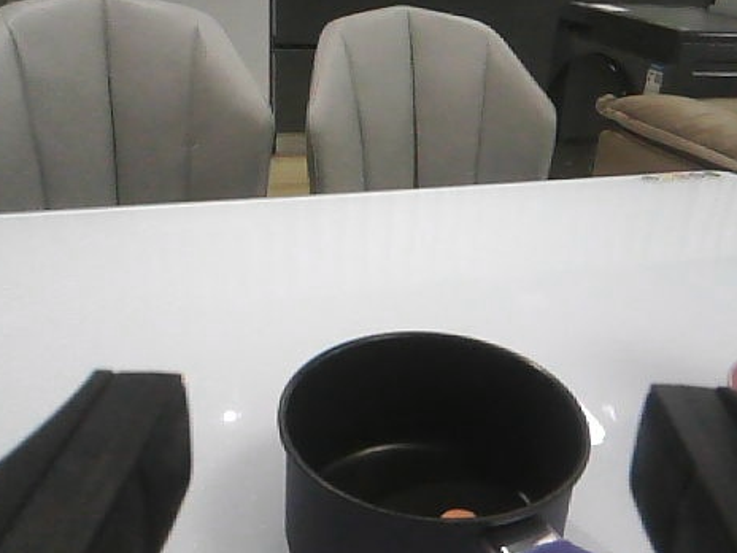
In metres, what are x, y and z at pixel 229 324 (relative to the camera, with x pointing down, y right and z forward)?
(0.041, -0.118, 0.674)

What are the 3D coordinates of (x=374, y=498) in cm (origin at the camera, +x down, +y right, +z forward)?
(13.7, 0.4, 48.8)

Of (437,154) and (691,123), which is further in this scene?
(691,123)

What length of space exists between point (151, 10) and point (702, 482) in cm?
135.9

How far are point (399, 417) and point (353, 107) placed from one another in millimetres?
910

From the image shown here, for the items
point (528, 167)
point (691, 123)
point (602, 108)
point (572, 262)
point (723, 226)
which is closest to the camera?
point (572, 262)

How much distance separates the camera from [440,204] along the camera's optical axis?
0.967m

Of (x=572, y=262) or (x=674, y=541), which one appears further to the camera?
(x=572, y=262)

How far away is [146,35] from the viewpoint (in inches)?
50.93

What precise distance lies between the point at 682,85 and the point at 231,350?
67.99 inches

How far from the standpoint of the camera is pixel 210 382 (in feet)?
1.952

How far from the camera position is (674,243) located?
0.893 metres

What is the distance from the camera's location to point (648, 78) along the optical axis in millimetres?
2007

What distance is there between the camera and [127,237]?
826 millimetres

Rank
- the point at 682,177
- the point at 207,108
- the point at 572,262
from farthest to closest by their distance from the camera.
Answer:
1. the point at 207,108
2. the point at 682,177
3. the point at 572,262

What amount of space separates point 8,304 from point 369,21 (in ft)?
3.001

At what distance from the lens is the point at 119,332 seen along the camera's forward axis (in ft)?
2.145

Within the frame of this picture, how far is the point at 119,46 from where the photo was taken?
1.294m

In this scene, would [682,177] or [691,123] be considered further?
[691,123]

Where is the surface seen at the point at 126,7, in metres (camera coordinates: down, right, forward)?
(-0.444, -0.397, 1.300)

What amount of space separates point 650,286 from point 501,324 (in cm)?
19.2

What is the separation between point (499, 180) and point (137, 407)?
1388mm

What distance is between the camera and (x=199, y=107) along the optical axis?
4.251 feet
